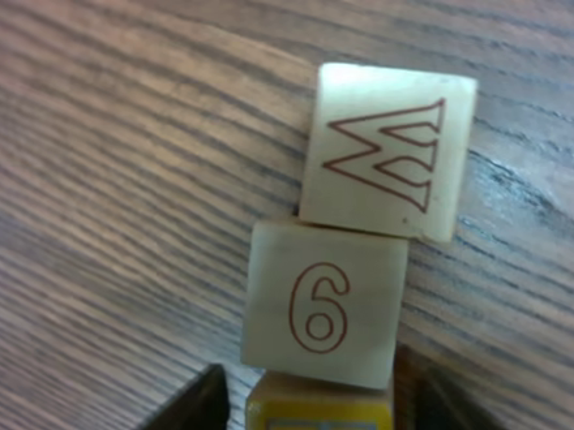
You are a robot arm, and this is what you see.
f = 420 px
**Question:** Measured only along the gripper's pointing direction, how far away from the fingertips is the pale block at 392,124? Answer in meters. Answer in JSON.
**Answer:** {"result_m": 0.007}

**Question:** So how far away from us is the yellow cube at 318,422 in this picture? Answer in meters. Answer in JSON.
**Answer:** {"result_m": 0.080}

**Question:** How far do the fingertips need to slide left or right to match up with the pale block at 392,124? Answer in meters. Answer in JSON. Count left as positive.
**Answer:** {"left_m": -0.013}

